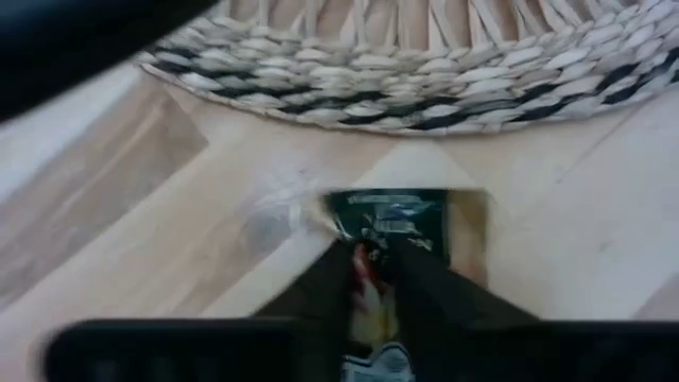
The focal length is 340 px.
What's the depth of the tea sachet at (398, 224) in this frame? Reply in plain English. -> The z-distance from the camera to the tea sachet at (398, 224) is 3.5 in.
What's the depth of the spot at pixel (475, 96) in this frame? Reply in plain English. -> The z-distance from the camera to the spot at pixel (475, 96) is 3.6 in.
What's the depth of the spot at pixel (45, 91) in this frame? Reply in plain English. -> The z-distance from the camera to the spot at pixel (45, 91) is 4.2 in.
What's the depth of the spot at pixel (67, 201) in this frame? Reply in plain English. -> The z-distance from the camera to the spot at pixel (67, 201) is 3.9 in.
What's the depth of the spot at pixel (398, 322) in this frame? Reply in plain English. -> The z-distance from the camera to the spot at pixel (398, 322) is 3.4 in.
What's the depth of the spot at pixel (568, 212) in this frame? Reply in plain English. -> The z-distance from the camera to the spot at pixel (568, 212) is 3.3 in.
